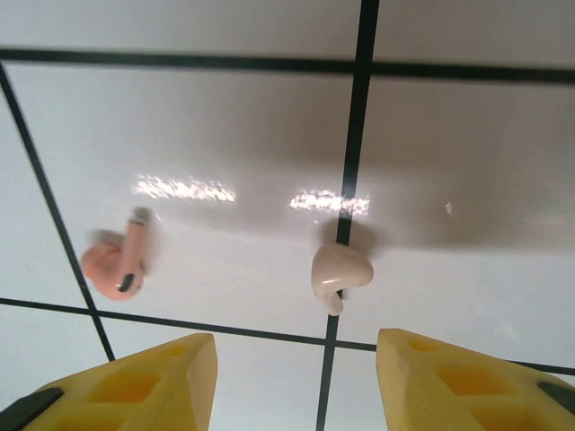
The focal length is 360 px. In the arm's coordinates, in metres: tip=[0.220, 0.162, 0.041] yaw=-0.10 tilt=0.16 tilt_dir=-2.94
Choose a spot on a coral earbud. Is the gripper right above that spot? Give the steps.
Coral earbud: at (118, 266)
Going straight down, the gripper lands at: (306, 283)
Offset right in the image ≈ -0.062 m
Offset up in the image ≈ 0.006 m
Image right, in the arm's axes = (cos(yaw), sin(yaw)) = (cos(-0.10), sin(-0.10)) = (0.995, -0.100)
Image up, in the arm's axes = (-sin(yaw), cos(yaw)) = (0.100, 0.995)
Move = offset right * image right + offset up * image up = -0.062 * (0.995, -0.100) + 0.006 * (0.100, 0.995) = (-0.061, 0.012) m
Goal = tip + move = (0.220, 0.162) + (-0.061, 0.012) = (0.159, 0.174) m
Length of the move = sqrt((-0.061)^2 + 0.012^2) = 0.062 m
Lined up (within 0.02 m)? 0.062 >= 0.02, so no
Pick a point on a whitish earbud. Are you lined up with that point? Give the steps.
Whitish earbud: at (340, 270)
Going straight down, the gripper lands at: (306, 283)
Offset right in the image ≈ 0.010 m
Offset up in the image ≈ 0.008 m
Image right, in the arm's axes = (cos(yaw), sin(yaw)) = (cos(-0.10), sin(-0.10)) = (0.995, -0.100)
Image up, in the arm's axes = (-sin(yaw), cos(yaw)) = (0.100, 0.995)
Move = offset right * image right + offset up * image up = 0.010 * (0.995, -0.100) + 0.008 * (0.100, 0.995) = (0.011, 0.007) m
Goal = tip + move = (0.220, 0.162) + (0.011, 0.007) = (0.231, 0.169) m
Length of the move = sqrt(0.011^2 + 0.007^2) = 0.013 m
Lined up (within 0.02 m)? 0.013 < 0.02, so yes
